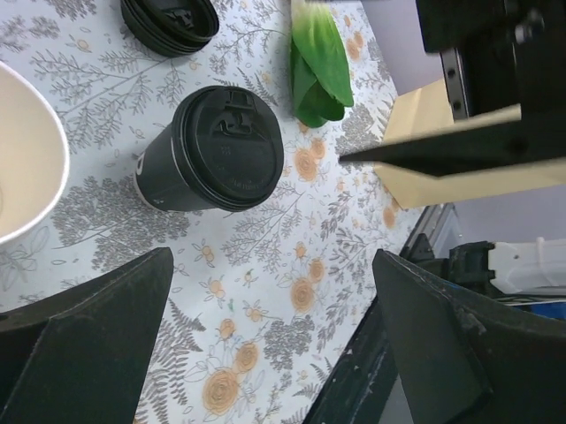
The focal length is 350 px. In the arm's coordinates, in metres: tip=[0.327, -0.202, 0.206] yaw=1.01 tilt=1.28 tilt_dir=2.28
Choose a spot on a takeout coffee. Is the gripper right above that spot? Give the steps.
Takeout coffee: pixel (217, 158)
Going straight down, the gripper lands at: (112, 282)
Offset right in the picture ≈ 0.012 m
Offset up in the picture ≈ 0.073 m
Picture right, in the arm's axes = (cos(yaw), sin(yaw)) = (cos(1.01), sin(1.01)) = (0.532, 0.847)
Picture up, in the arm's axes = (-sin(yaw), cos(yaw)) = (-0.847, 0.532)
Move = offset right × picture right + offset up × picture up = 0.012 × (0.532, 0.847) + 0.073 × (-0.847, 0.532) = (-0.055, 0.049) m
Goal = tip + move = (0.327, -0.202) + (-0.055, 0.049) = (0.272, -0.153) m
Distance to move = √((-0.055)² + 0.049²) = 0.074 m
Lined up (within 0.02 m)? 0.074 ≥ 0.02, so no
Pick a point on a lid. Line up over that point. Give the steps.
Lid: pixel (233, 140)
Going straight down, the gripper lands at: (112, 282)
Offset right in the picture ≈ 0.023 m
Offset up in the picture ≈ 0.089 m
Picture right, in the arm's axes = (cos(yaw), sin(yaw)) = (cos(1.01), sin(1.01)) = (0.532, 0.847)
Picture up, in the arm's axes = (-sin(yaw), cos(yaw)) = (-0.847, 0.532)
Move = offset right × picture right + offset up × picture up = 0.023 × (0.532, 0.847) + 0.089 × (-0.847, 0.532) = (-0.063, 0.067) m
Goal = tip + move = (0.327, -0.202) + (-0.063, 0.067) = (0.264, -0.135) m
Distance to move = √((-0.063)² + 0.067²) = 0.092 m
Lined up already (within 0.02 m)? 0.092 ≥ 0.02, so no
